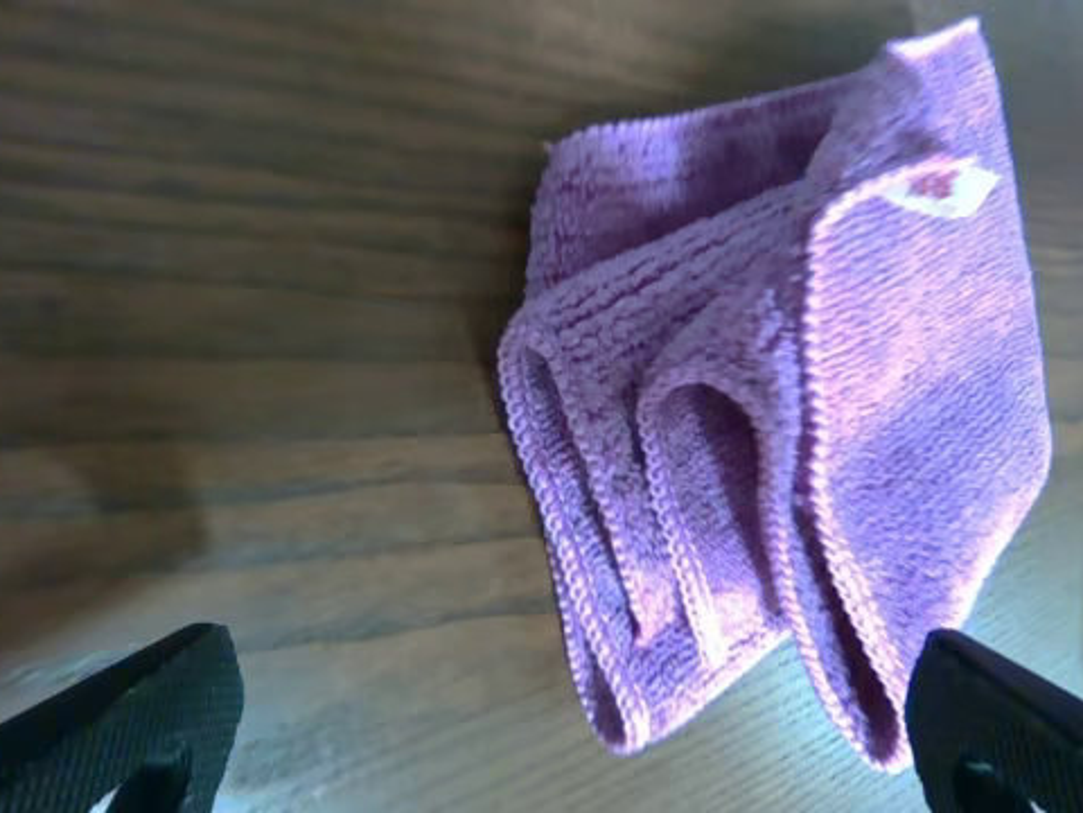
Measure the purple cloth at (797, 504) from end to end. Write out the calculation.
Physical size ≈ 12.5 cm
Endpoints: (726, 105), (836, 721)
Size in pixels = √((836 − 726)² + (721 − 105)²) = 626 px
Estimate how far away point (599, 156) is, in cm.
14.1
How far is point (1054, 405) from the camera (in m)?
0.28
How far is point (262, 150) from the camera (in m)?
0.11
